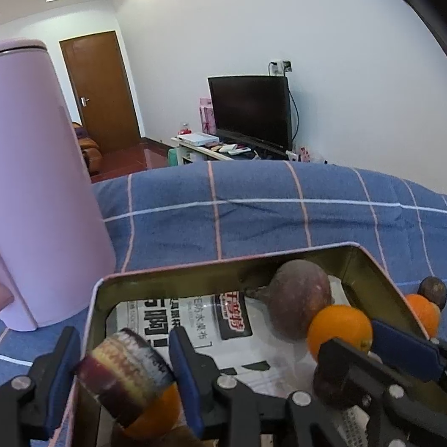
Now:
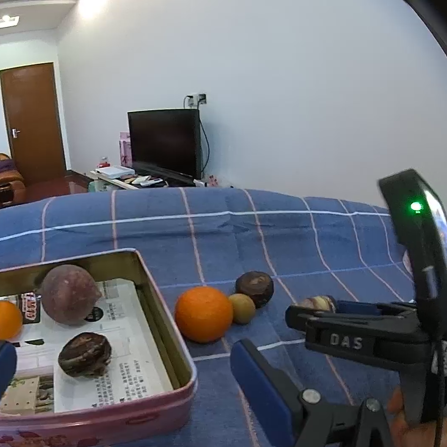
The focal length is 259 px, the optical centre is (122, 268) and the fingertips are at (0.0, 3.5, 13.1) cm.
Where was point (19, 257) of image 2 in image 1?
[181, 236]
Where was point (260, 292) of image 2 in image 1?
[442, 301]
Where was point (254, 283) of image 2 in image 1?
[436, 291]
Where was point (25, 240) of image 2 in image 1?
[187, 214]
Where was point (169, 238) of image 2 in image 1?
[356, 227]
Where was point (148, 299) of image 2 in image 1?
[361, 302]
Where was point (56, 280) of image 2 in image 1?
[306, 285]
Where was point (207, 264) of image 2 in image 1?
[391, 261]
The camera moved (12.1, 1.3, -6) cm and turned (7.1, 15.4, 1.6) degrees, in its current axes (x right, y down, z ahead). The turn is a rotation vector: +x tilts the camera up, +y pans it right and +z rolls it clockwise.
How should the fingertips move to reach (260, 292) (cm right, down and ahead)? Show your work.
Same point in image 1: (442, 301)
Lens distortion: too large to triangulate
Estimated depth ≈ 20.8 cm
Right of the camera ≈ 12.4 cm
Down from the camera ≈ 2.2 cm
From the fingertips = (right, down, depth) − fingertips = (12.4, 2.2, 20.8) − (0.0, 3.5, 13.1) = (12.4, -1.3, 7.7) cm
Between the fingers? no
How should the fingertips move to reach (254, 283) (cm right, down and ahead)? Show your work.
Same point in image 1: (436, 291)
Lens distortion: too large to triangulate
Estimated depth ≈ 21.6 cm
Right of the camera ≈ 12.2 cm
Down from the camera ≈ 1.4 cm
From the fingertips = (right, down, depth) − fingertips = (12.2, 1.4, 21.6) − (0.0, 3.5, 13.1) = (12.2, -2.1, 8.5) cm
Between the fingers? no
